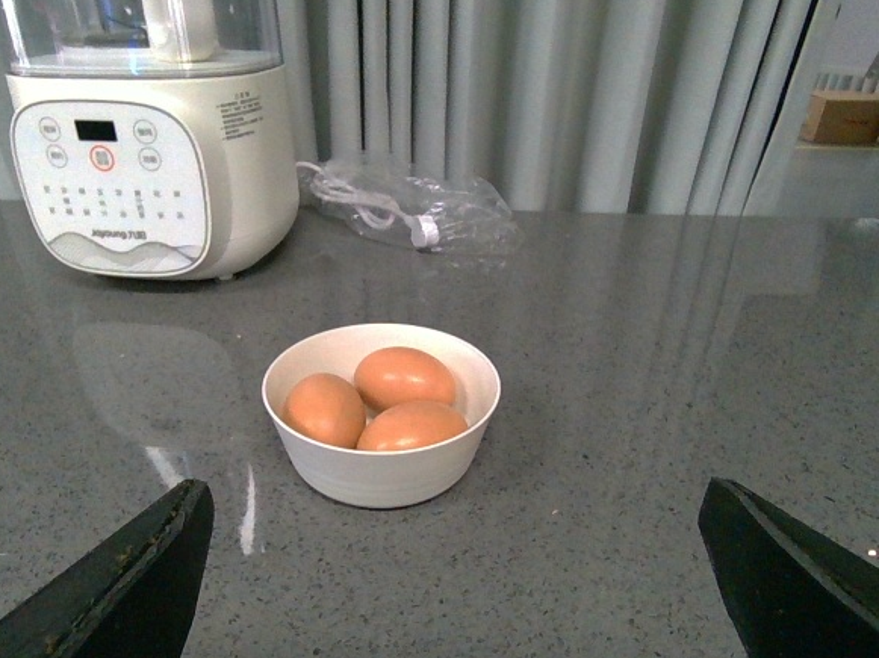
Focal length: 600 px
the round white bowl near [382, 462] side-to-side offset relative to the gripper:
15 mm to the left
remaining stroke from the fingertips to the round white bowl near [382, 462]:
126 mm
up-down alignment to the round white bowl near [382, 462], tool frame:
96 mm down
